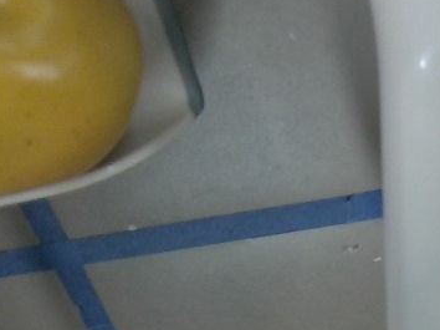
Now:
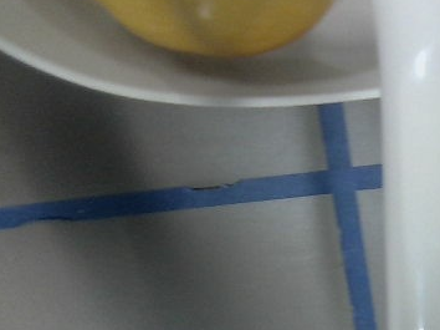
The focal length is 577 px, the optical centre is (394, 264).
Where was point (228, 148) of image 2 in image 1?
out of view
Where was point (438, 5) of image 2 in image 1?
moved
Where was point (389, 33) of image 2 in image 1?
moved
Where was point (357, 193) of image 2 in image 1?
[84, 267]
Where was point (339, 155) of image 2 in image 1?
[49, 228]
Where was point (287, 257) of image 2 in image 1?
out of view
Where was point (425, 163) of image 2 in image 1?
moved
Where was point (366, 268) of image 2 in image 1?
out of view
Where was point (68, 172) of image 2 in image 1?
out of view
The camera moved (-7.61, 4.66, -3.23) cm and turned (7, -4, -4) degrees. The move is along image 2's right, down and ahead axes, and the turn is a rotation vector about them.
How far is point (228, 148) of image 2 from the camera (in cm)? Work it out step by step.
Same point in image 1: out of view, so can't triangulate
Estimated depth: about 22.7 cm
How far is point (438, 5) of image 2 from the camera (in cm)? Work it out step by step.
Same point in image 1: it moved, so can't triangulate
Estimated depth: about 10.0 cm
